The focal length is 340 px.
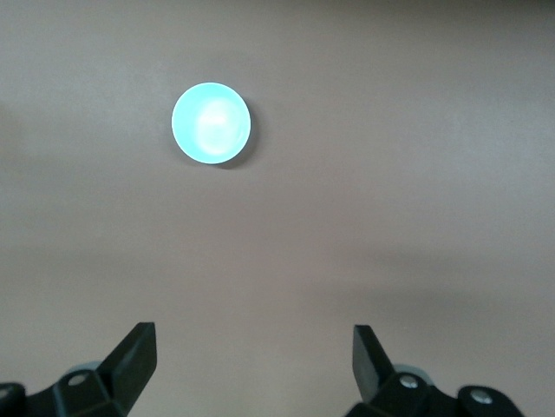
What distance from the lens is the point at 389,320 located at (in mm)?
589

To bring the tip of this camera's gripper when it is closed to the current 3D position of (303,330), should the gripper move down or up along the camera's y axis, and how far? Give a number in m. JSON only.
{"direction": "down", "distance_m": 0.155}

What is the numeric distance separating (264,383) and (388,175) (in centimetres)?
43.4

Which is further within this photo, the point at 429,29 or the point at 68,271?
the point at 68,271

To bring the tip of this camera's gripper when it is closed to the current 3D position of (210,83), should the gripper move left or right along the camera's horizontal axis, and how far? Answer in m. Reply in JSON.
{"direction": "left", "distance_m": 0.093}

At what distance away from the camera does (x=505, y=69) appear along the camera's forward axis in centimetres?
52.7

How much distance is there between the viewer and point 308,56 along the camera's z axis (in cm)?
53.3

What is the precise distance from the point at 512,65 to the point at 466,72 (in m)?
0.072

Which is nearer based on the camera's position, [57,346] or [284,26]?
[284,26]

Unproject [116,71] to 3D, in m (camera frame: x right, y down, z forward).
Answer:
(-0.266, -0.225, 0.543)

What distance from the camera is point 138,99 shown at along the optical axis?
54.8cm

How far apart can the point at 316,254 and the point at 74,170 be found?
1.438ft

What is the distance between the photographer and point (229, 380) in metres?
0.613

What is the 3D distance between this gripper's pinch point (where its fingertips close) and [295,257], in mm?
417

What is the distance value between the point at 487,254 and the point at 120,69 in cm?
68.8

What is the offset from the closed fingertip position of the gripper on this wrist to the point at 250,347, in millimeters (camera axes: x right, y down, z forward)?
(-42, 187, 439)

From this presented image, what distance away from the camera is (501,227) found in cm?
56.1

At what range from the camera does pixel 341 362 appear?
0.603m

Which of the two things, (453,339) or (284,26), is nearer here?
(284,26)

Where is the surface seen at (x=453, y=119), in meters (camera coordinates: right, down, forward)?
(0.282, -0.146, 0.540)

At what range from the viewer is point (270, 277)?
584mm

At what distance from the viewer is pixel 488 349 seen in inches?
23.27

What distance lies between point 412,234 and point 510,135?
0.222 metres

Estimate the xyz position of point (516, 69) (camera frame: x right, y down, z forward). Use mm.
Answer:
(375, -223, 527)

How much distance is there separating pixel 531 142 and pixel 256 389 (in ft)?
2.088
